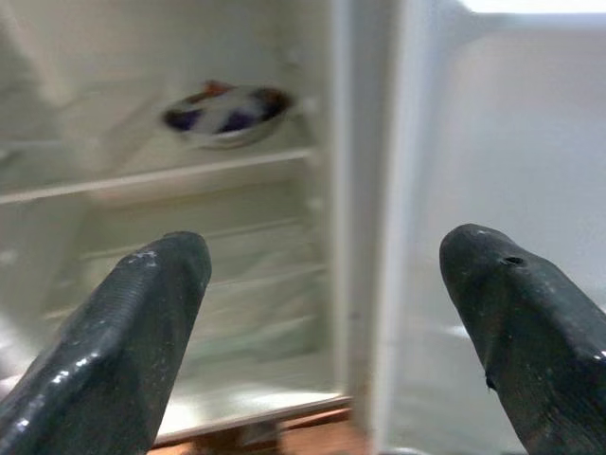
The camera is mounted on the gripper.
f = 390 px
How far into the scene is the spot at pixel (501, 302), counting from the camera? 0.076 m.
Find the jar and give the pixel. Not found.
